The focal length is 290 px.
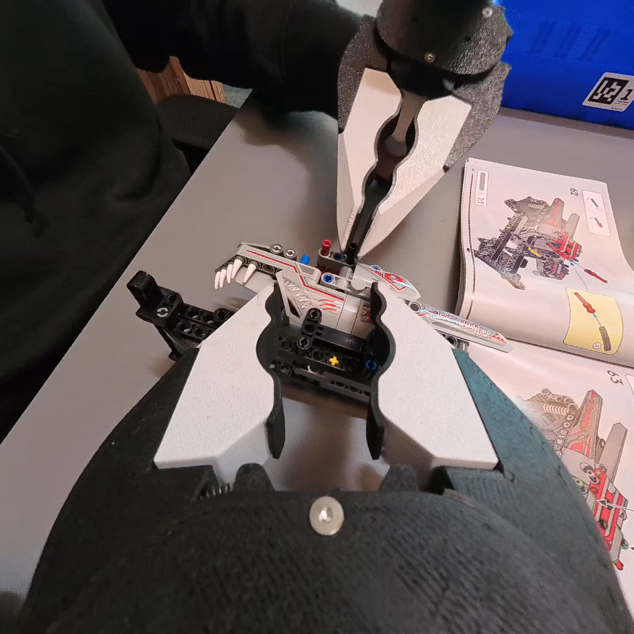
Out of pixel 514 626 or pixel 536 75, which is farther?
pixel 536 75

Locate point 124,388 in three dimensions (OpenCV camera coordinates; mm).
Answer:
(-121, 45, 190)

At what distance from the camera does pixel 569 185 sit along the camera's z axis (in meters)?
0.263

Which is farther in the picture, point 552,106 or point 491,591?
point 552,106

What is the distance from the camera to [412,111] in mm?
183

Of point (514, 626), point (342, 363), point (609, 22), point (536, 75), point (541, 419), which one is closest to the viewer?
point (514, 626)

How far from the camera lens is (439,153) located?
15.4cm

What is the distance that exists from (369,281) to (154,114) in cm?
28.9

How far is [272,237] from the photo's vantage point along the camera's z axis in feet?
0.806

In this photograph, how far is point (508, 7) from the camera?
257mm

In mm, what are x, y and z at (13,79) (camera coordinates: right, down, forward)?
(-186, -147, 184)

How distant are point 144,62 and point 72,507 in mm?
451

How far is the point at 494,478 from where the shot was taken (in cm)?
5.8

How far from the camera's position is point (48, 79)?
19.9 centimetres

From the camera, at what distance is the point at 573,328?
7.10 inches

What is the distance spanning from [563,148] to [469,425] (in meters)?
0.373

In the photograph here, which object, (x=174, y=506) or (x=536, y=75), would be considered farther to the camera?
(x=536, y=75)

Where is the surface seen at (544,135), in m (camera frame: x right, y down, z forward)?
(0.246, -0.196, 0.301)

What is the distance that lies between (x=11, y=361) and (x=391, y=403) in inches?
9.96

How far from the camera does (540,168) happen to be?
277mm

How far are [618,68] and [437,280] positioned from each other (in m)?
0.290

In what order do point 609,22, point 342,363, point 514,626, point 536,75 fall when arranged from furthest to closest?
point 536,75, point 609,22, point 342,363, point 514,626

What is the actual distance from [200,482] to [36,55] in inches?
11.33
